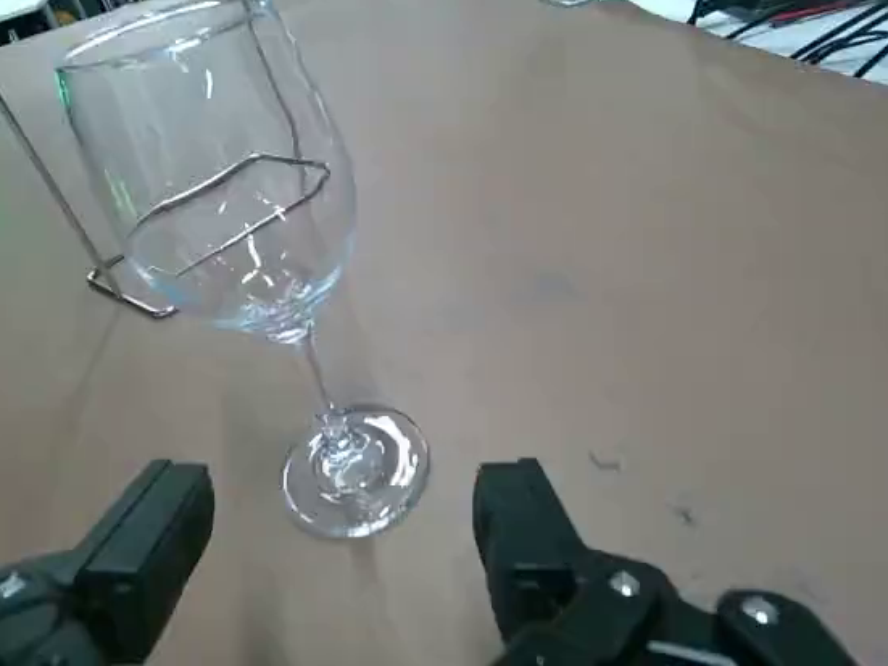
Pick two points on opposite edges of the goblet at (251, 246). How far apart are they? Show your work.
Actual size ≈ 20.7 cm
Edge pixels: (151, 15), (376, 531)
Size in pixels = √((376 - 151)² + (531 - 15)²) = 563 px
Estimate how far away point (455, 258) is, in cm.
39.8
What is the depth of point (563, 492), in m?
0.250
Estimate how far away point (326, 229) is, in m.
0.195
